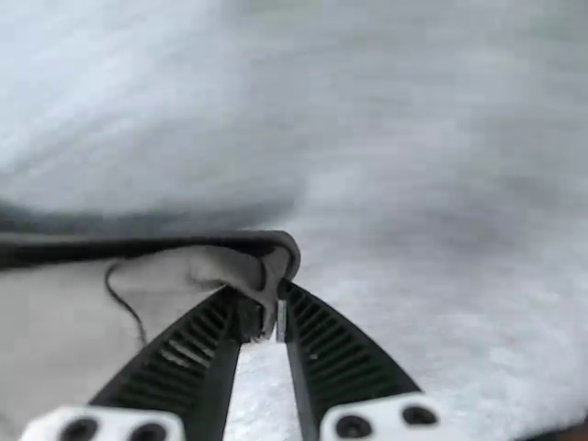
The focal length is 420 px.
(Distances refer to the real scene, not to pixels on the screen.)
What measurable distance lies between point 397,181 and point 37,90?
0.119 meters

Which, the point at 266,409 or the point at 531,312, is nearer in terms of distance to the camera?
the point at 531,312

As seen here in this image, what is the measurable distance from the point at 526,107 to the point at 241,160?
9.1 cm

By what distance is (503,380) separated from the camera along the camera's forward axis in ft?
0.666

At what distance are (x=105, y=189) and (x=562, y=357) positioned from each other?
0.211 meters

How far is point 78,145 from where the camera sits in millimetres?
139

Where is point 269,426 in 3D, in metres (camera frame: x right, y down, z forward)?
(-0.008, 0.115, 0.230)

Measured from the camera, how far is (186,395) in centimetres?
8.2

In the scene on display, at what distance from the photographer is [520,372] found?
0.655 feet

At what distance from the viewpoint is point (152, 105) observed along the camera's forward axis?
5.14 inches

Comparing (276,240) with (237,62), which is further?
(276,240)

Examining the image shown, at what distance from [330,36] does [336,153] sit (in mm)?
37

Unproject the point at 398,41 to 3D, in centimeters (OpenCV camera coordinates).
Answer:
(3.2, -4.9, 11.9)

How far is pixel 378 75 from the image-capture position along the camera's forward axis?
125mm

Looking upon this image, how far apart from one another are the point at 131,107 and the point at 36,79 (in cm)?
2.9

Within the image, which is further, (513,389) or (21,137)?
(513,389)

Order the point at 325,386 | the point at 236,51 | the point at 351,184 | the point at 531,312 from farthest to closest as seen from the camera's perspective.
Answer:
the point at 531,312, the point at 351,184, the point at 236,51, the point at 325,386

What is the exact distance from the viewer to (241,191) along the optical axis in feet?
0.483

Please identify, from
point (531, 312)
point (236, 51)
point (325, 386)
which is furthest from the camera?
point (531, 312)

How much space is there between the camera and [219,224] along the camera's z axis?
6.14 inches

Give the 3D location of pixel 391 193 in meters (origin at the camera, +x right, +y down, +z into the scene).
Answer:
(0.038, -0.008, 0.147)

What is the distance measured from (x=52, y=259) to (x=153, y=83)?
0.076 m

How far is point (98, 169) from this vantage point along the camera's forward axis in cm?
14.4
